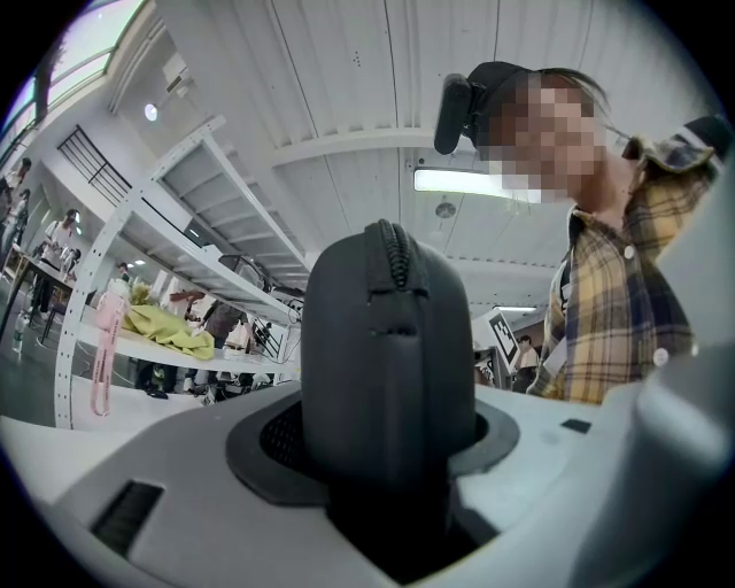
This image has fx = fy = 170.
**Question:** the depth at the point at (498, 320) in mm? Number only.
**Answer:** 200

